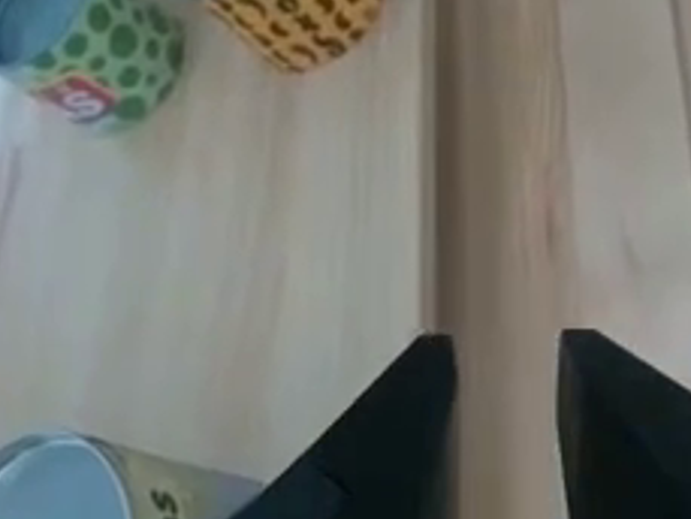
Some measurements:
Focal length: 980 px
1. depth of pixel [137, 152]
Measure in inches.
~16.4 in
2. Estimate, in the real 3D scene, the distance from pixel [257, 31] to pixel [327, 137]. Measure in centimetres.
~4.7 cm
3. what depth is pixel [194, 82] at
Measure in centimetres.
~41.3 cm
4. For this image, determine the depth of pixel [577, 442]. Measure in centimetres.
~9.3 cm
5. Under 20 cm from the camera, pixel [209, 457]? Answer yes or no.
No
